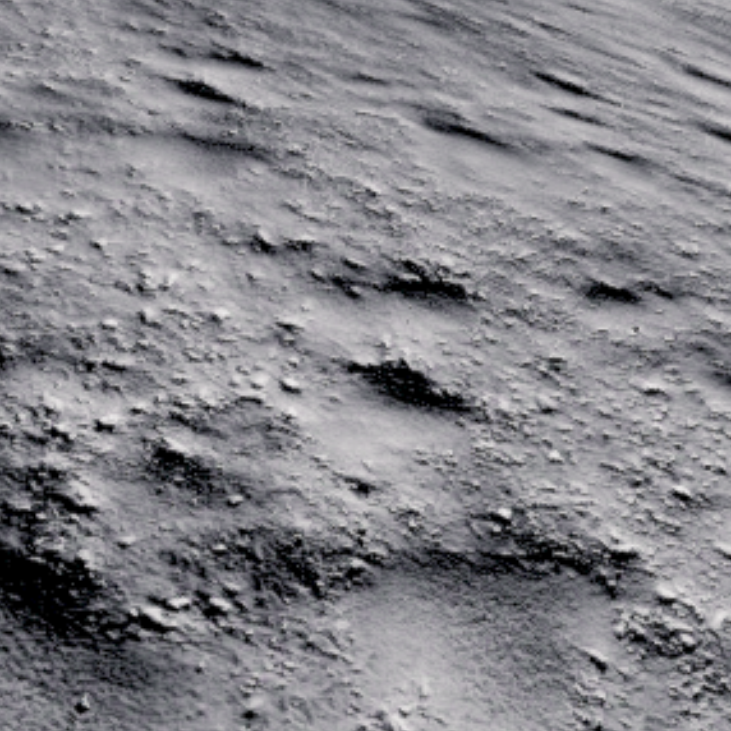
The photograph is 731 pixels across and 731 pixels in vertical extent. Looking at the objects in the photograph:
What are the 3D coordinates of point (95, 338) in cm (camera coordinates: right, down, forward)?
(-126, -15, 408)

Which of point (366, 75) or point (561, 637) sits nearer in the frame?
point (561, 637)

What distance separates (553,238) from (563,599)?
3351 mm

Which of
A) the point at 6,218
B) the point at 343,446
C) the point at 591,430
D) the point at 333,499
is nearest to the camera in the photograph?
the point at 333,499

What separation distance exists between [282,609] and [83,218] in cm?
290

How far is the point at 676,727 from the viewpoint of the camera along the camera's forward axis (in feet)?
9.42

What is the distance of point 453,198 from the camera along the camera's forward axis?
622 centimetres

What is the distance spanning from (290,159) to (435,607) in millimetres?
4026

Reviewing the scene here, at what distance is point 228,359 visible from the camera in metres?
4.13

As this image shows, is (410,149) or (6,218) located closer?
(6,218)

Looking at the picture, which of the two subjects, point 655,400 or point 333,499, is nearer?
point 333,499

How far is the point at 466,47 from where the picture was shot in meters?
10.1

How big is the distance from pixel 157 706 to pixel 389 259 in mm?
3165

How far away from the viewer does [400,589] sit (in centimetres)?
318

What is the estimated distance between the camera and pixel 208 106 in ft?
22.2

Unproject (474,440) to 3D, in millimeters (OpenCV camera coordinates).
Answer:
(532, 347, 3928)

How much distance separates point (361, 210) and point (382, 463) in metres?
2.54

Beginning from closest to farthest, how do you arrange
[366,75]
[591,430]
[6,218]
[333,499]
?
1. [333,499]
2. [591,430]
3. [6,218]
4. [366,75]

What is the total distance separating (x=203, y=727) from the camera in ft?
8.73

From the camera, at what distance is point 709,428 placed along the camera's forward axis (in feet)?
14.2

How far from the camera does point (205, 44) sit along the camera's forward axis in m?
8.02

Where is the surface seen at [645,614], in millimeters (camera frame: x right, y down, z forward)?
(1115, 973, 3240)

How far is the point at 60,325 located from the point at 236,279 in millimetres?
990
